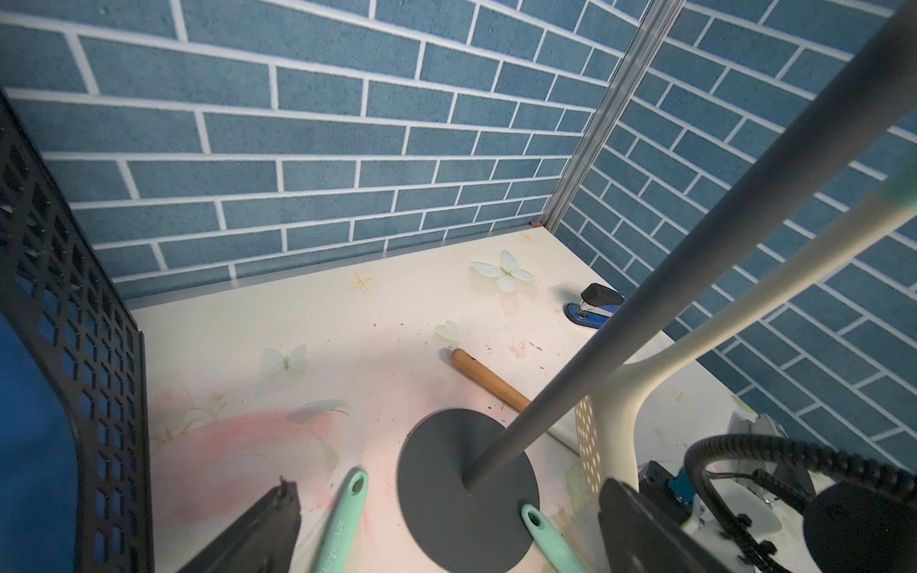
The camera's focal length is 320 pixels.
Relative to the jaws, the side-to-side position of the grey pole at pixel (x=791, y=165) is one hundred two millimetres right.
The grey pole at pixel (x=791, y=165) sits ninety-five millimetres from the camera.
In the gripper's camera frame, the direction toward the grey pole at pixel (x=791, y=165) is up.
